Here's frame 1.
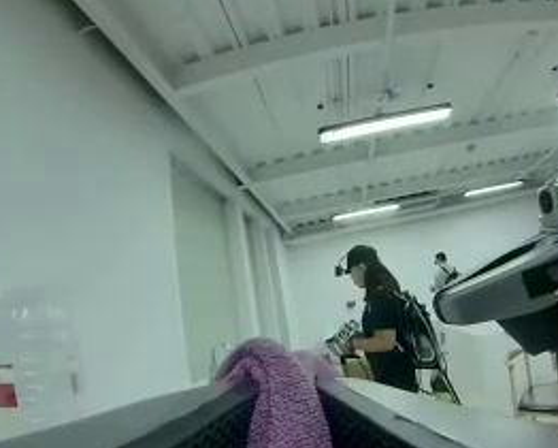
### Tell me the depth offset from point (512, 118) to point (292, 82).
-3.1ft.

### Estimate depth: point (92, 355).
4.1ft.

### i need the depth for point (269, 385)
0.3ft.

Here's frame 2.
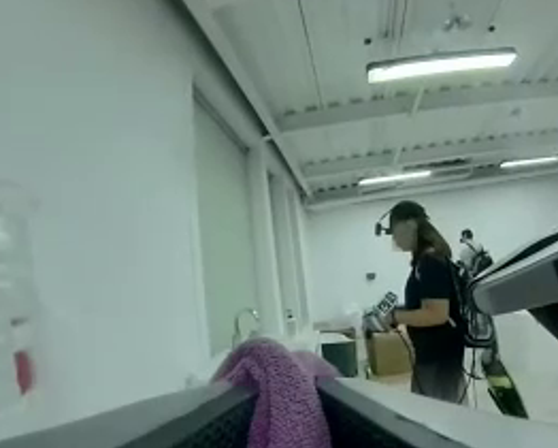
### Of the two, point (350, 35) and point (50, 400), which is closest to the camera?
Point (50, 400).

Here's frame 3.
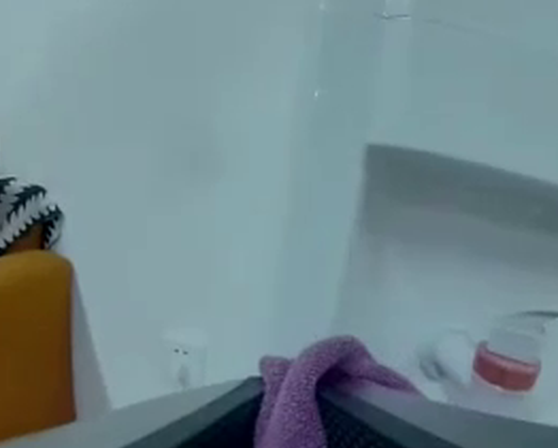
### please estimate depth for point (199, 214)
1.7ft.

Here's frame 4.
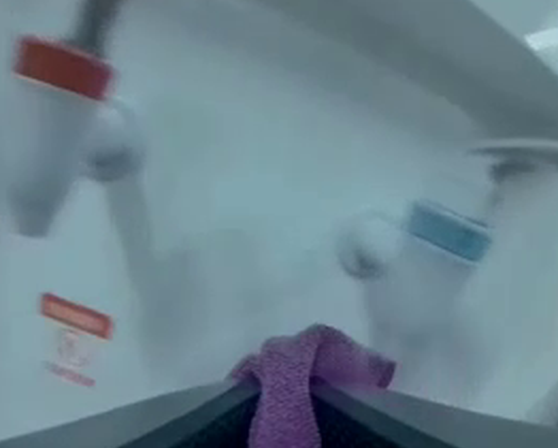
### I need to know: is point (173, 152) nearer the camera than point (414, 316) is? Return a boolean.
True

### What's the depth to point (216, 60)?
0.3ft.

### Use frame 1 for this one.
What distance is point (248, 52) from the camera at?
6.8ft.

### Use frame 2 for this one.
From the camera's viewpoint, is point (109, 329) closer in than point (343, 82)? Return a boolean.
True

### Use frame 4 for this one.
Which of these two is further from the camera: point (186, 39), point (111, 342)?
Point (111, 342).

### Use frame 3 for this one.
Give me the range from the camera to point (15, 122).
1.8ft.

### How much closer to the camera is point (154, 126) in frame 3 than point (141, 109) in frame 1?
5.4ft.

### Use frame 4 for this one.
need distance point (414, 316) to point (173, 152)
0.4ft.

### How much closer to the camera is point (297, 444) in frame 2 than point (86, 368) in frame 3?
1.5ft.

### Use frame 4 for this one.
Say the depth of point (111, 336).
0.4ft.

